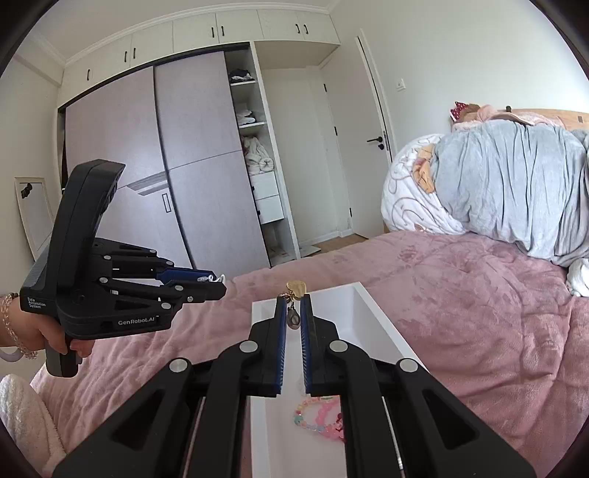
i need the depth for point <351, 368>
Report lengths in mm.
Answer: The depth is 65 mm.
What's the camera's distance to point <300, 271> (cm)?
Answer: About 58.9 cm.
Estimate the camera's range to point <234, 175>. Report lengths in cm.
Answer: Depth: 161.0 cm.
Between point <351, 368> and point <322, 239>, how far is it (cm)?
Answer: About 257.1 cm apart.
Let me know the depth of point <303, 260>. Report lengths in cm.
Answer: Close to 64.2 cm.
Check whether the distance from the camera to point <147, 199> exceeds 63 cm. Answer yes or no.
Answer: Yes.
